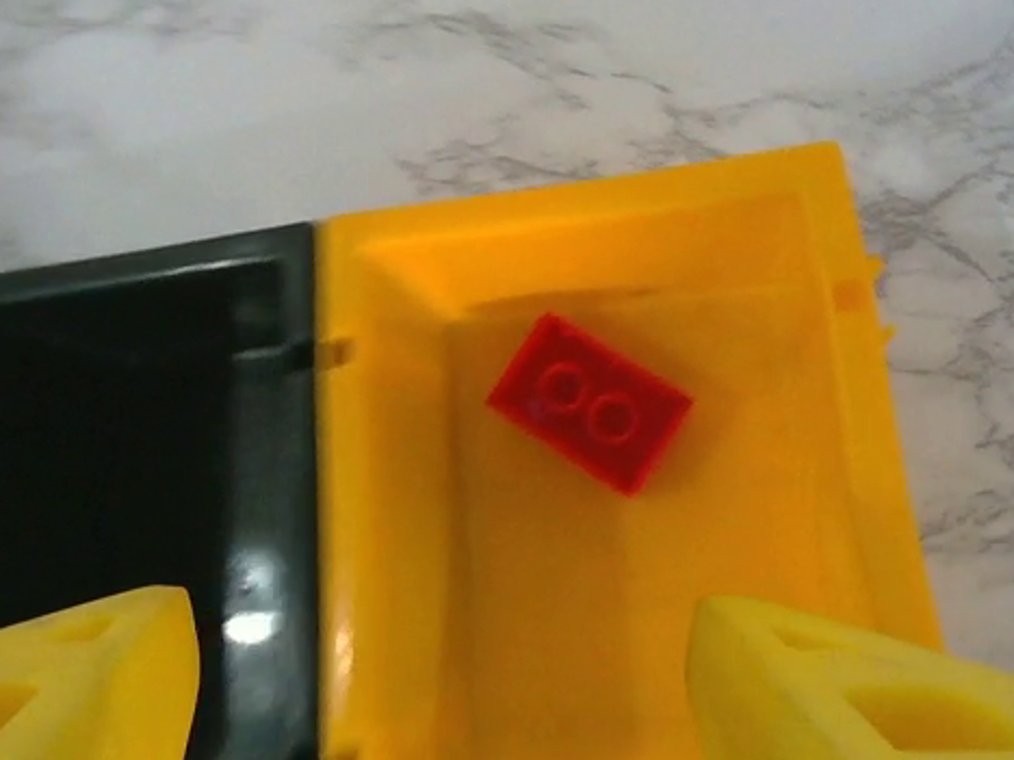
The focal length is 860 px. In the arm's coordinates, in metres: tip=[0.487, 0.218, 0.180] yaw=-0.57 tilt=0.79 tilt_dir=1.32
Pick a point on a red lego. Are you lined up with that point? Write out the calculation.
Red lego: pixel (579, 397)
Where the gripper would land if it went straight down: (619, 602)
Error right in the image ≈ -0.005 m
Error up in the image ≈ 0.055 m
Image right, in the arm's axes = (cos(yaw), sin(yaw)) = (cos(-0.57), sin(-0.57)) = (0.842, -0.540)
Image up, in the arm's axes = (-sin(yaw), cos(yaw)) = (0.540, 0.842)
Move = error right × image right + error up × image up = -0.005 × (0.842, -0.540) + 0.055 × (0.540, 0.842) = (0.025, 0.049) m
Goal = tip + move = (0.487, 0.218) + (0.025, 0.049) = (0.512, 0.267) m
Distance to move = √(0.025² + 0.049²) = 0.055 m
Lined up (within 0.02 m)? 0.055 ≥ 0.02, so no
